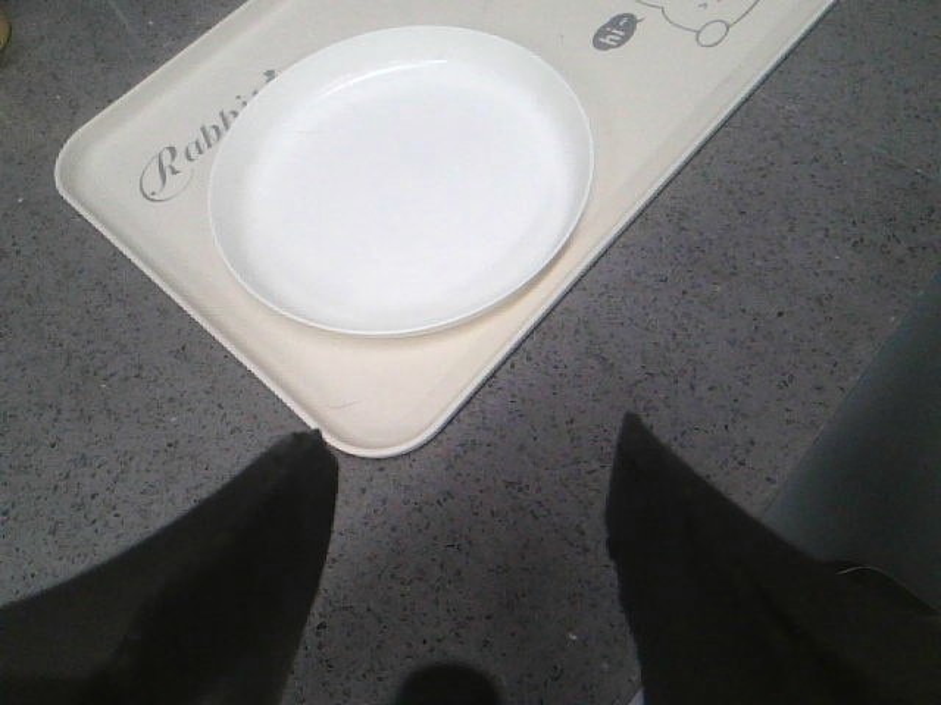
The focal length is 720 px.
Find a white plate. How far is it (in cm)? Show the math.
Location: (403, 176)
Opposite edges: (214, 228), (590, 134)
Size in the image = sqrt((590 - 214)^2 + (228 - 134)^2) = 388 px
True size: about 18.4 cm
Distance = focal length * true size / size in the image = 720 * 18.4 / 388 = 34.1 cm
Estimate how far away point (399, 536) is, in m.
0.282
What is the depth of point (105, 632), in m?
0.065
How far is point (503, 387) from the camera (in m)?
0.307
